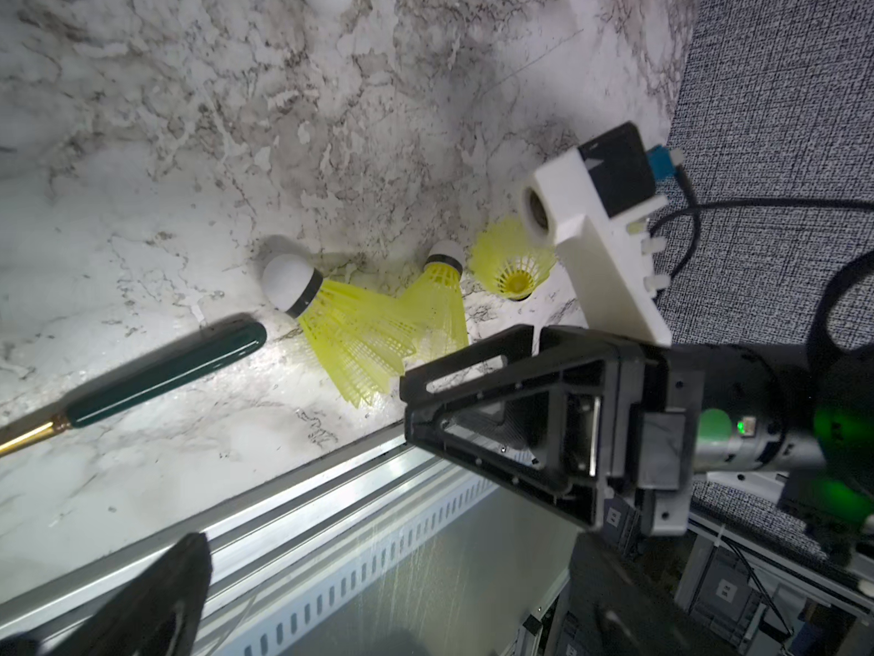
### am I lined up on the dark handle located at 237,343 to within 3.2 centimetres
nope

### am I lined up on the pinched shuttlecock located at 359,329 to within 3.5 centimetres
yep

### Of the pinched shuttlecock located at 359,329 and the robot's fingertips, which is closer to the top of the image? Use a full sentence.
The pinched shuttlecock located at 359,329 is closer to the top edge than the robot's fingertips.

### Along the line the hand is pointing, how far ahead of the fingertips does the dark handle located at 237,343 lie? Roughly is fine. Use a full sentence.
In the gripper's forward direction, the gap from the tips to the dark handle located at 237,343 measures 10 centimetres.

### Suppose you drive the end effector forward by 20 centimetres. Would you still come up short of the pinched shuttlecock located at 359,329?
nope

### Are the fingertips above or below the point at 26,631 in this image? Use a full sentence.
The fingertips appear above the point at 26,631 in the image.

